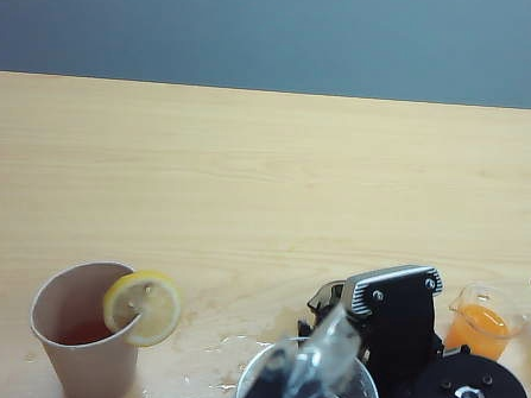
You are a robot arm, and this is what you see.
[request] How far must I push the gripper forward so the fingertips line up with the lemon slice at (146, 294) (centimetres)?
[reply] About 22.0 centimetres, forward only.
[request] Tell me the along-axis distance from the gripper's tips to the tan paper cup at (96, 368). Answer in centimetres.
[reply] Close to 19.0 centimetres.
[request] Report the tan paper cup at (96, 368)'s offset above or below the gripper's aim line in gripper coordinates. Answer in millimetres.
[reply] It's 230 millimetres down.
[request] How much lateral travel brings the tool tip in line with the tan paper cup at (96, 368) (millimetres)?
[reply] Should be 162 millimetres to the left.
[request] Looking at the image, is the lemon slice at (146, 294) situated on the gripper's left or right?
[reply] For the lemon slice at (146, 294), it's left.
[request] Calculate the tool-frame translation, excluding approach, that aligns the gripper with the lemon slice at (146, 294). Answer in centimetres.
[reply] Move 13.1 centimetres to the left and 19.0 centimetres down.
